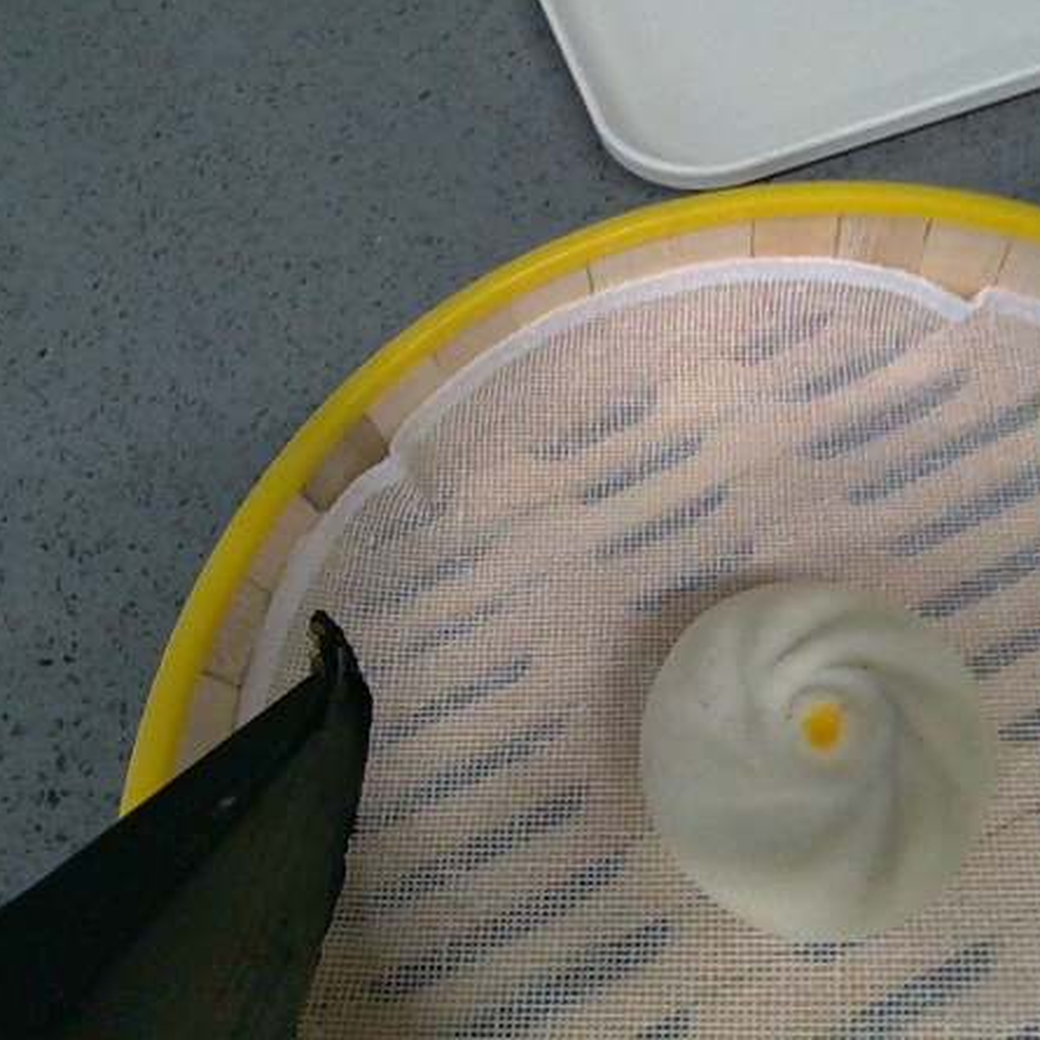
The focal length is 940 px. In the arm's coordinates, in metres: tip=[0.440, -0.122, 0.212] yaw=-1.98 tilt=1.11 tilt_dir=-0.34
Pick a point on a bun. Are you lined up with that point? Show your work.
Bun: pixel (819, 756)
Going straight down, the gripper lands at: (752, 796)
Error right in the picture ≈ 0.010 m
Error up in the picture ≈ 0.005 m
Picture right, in the arm's axes = (cos(yaw), sin(yaw)) = (cos(-1.98), sin(-1.98)) = (-0.398, -0.917)
Picture up, in the arm's axes = (-sin(yaw), cos(yaw)) = (0.917, -0.398)
Move = error right × picture right + error up × picture up = 0.010 × (-0.398, -0.917) + 0.005 × (0.917, -0.398) = (0.001, -0.011) m
Goal = tip + move = (0.440, -0.122) + (0.001, -0.011) = (0.441, -0.133) m
Distance to move = √(0.001² + (-0.011)²) = 0.011 m
Lined up (within 0.02 m)? 0.011 < 0.02, so yes
